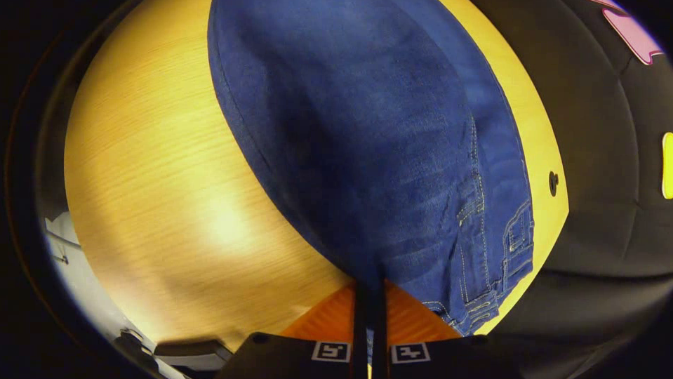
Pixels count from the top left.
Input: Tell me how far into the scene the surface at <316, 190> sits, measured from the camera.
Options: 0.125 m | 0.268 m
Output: 0.125 m
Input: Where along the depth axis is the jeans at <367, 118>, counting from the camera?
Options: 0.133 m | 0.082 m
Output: 0.133 m
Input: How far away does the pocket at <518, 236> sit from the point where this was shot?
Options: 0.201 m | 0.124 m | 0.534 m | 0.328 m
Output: 0.201 m
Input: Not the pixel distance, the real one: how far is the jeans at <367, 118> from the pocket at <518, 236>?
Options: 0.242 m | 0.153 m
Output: 0.242 m
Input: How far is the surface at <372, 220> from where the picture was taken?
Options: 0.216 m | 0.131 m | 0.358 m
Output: 0.131 m
